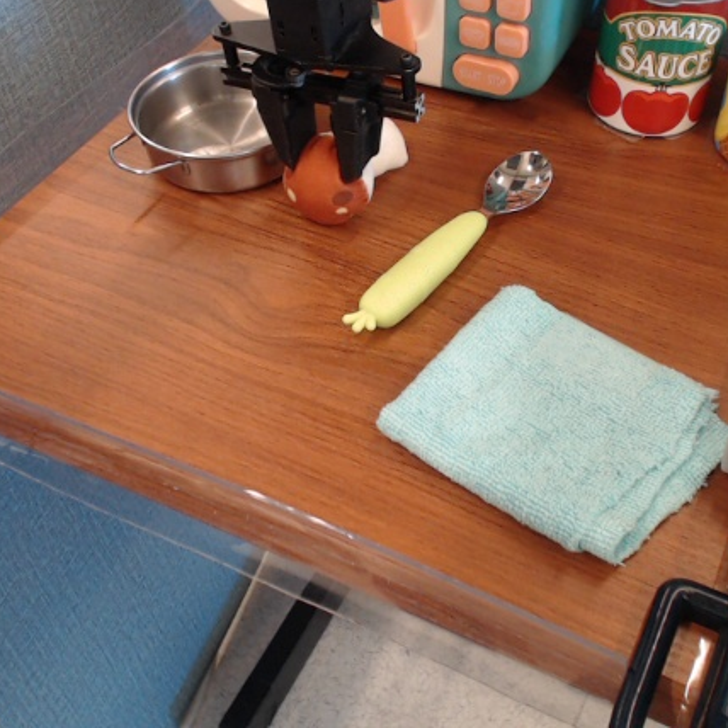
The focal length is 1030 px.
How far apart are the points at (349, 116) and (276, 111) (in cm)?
3.9
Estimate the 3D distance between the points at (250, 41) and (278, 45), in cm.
1.9
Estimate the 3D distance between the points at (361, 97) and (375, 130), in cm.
3.9
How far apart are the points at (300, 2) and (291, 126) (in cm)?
7.5
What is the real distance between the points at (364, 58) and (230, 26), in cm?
7.1
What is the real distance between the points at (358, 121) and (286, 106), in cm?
4.3
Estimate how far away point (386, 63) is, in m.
0.448
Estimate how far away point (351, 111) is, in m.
0.461
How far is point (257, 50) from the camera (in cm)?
46.5
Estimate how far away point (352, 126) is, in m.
0.467
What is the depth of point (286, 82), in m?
0.478
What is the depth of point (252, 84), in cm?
47.4
